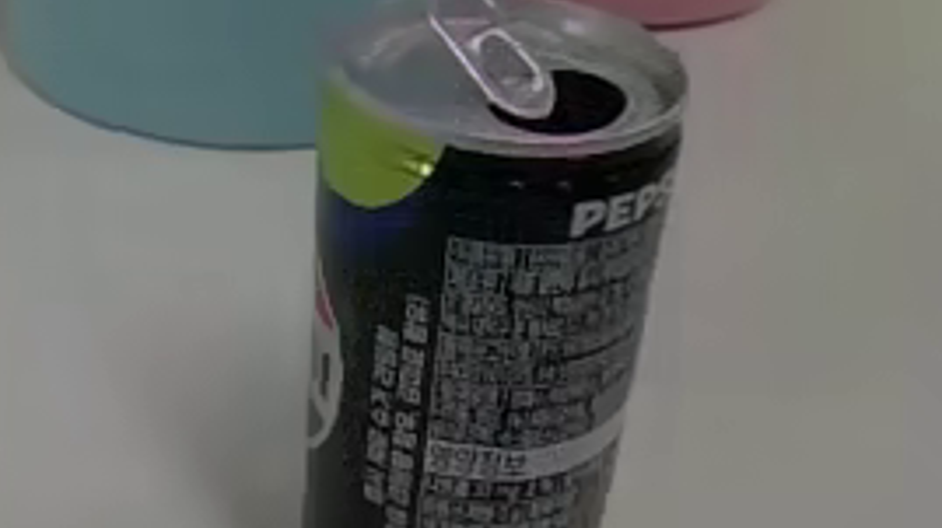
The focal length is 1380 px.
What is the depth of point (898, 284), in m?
0.347
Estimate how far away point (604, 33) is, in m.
0.210
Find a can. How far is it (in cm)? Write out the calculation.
Pixel: (488, 340)
Opposite edges: (315, 311), (637, 359)
Size in the image = sqrt((637 - 315)^2 + (359 - 311)^2) = 326 px
True size: about 4.9 cm
Distance = focal length * true size / size in the image = 1380 * 4.9 / 326 = 20.7 cm
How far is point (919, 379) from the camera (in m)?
0.313
